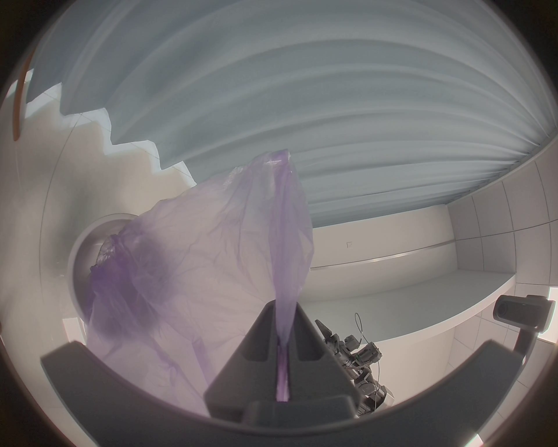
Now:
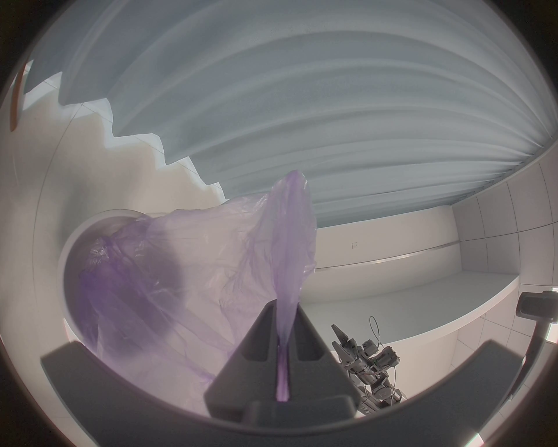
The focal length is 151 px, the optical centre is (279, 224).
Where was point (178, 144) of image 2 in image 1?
[173, 149]
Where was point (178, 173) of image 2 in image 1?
[173, 177]
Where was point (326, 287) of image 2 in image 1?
[322, 286]
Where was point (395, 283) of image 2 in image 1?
[390, 282]
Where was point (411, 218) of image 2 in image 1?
[406, 218]
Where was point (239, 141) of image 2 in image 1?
[229, 147]
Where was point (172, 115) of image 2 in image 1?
[165, 124]
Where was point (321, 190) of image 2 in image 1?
[311, 191]
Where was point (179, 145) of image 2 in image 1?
[174, 151]
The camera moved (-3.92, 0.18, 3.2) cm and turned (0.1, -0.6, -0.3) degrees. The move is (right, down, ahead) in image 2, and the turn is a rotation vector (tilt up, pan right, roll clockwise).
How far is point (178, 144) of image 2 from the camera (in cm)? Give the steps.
In image 1: (173, 149)
Lens distortion: too large to triangulate
Depth ≈ 37.9 cm
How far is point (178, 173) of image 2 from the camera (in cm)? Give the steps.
In image 1: (173, 177)
Lens distortion: too large to triangulate
Depth ≈ 53.8 cm
